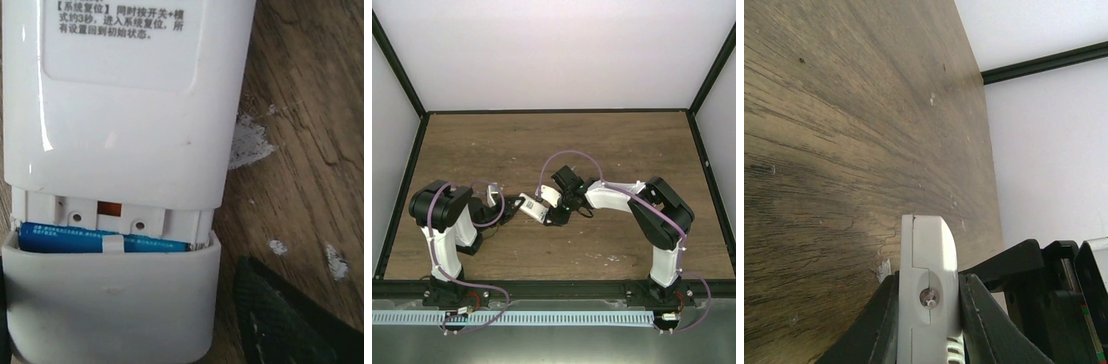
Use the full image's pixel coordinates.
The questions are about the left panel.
Operator: Does the extended centerline of the gripper come within 30 mm of the remote @ [125, 25]? Reply YES or NO.
Robot: NO.
Operator: How much do the fingers need to go left or right to get in line with the partly slid white battery cover @ [108, 303]? Tell me briefly.
Robot: About 7 mm left.
